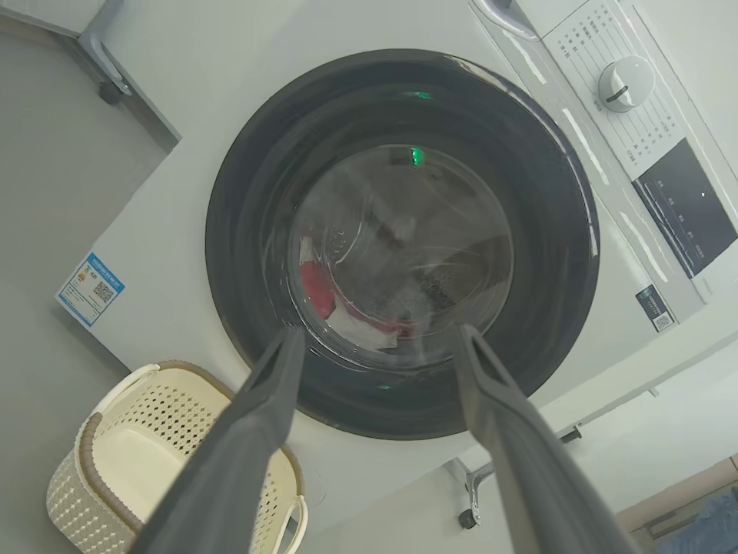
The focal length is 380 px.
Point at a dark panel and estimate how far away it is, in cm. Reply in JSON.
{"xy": [685, 208], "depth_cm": 40.3}
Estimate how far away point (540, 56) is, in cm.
38.4
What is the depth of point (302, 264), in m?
0.522
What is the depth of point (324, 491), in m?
0.599
